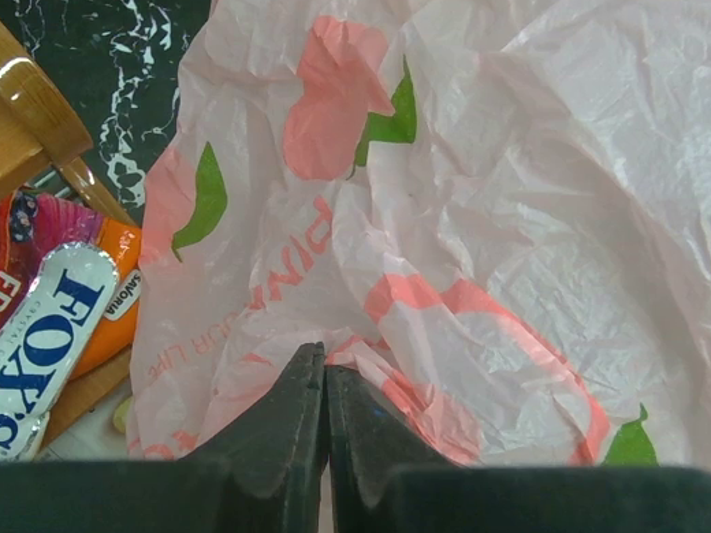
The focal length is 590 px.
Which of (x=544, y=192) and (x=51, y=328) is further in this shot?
(x=51, y=328)

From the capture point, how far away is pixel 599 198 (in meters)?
0.140

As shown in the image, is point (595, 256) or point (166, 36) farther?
point (166, 36)

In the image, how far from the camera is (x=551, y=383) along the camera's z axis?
0.409 ft

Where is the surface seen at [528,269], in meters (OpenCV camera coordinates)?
(0.039, 0.001, 0.135)

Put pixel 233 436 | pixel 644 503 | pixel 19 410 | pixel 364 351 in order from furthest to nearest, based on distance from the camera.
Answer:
pixel 19 410, pixel 364 351, pixel 233 436, pixel 644 503

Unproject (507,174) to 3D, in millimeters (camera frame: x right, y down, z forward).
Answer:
(36, -22, 143)

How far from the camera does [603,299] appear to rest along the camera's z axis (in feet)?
0.445

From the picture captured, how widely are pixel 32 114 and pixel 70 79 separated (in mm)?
351

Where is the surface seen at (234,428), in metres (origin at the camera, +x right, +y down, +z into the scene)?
(-0.019, 0.025, 0.090)

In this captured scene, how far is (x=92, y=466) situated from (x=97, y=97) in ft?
1.527

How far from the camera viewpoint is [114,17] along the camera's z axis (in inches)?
17.87

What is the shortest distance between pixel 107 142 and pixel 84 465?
1.470 feet

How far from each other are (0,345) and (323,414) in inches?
6.83

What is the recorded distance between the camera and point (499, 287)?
13.3 cm

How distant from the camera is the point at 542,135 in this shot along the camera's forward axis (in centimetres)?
14.4

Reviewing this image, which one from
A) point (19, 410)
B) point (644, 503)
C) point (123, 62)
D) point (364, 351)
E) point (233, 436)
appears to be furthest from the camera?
point (123, 62)

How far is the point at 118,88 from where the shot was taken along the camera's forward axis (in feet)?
1.458

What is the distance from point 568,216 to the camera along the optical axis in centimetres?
14.1

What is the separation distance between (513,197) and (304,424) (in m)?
0.078

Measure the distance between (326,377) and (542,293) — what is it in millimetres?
52

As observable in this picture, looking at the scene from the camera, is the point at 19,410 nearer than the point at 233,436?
No

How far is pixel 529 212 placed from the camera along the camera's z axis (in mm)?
141
